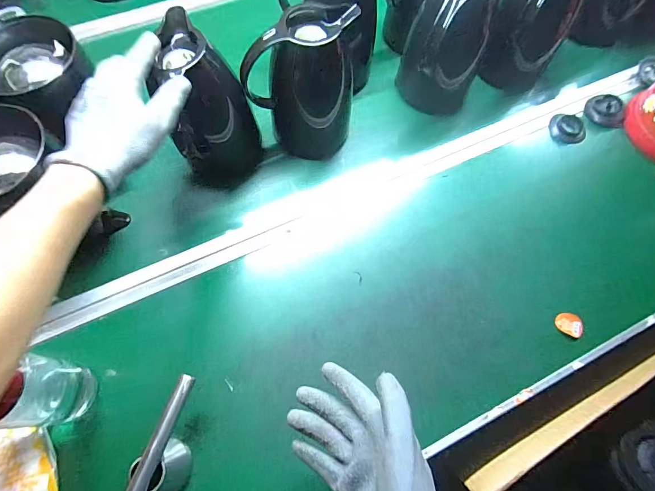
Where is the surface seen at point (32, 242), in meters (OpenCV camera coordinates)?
(-0.217, -0.002, 0.270)

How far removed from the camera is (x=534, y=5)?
527 mm

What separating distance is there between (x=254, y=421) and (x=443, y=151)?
1.663 ft

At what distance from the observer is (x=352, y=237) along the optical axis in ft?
1.82

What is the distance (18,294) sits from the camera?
0.25 metres

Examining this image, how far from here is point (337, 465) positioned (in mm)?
356

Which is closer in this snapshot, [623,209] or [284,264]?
[284,264]

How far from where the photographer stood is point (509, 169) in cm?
61.9

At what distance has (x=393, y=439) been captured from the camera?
294mm

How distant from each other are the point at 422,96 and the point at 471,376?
448 millimetres

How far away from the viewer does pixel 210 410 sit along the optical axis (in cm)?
46.3

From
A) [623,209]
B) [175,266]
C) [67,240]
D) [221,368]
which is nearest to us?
[67,240]

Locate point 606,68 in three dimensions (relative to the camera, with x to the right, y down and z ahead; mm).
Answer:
(576, -368, 767)

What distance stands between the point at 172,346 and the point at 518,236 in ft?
1.73

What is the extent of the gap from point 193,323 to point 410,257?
1.048 feet

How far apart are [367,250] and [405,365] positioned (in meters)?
0.17

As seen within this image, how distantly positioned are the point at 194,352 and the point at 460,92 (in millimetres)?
578

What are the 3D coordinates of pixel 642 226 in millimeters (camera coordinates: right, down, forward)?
(503, -32, 603)

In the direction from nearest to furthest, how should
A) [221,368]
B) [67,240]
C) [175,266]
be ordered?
[67,240] < [221,368] < [175,266]

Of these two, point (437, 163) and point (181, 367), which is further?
point (437, 163)

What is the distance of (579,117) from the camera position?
64.5 cm

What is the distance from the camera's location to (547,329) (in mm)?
534

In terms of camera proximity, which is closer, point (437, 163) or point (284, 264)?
point (284, 264)
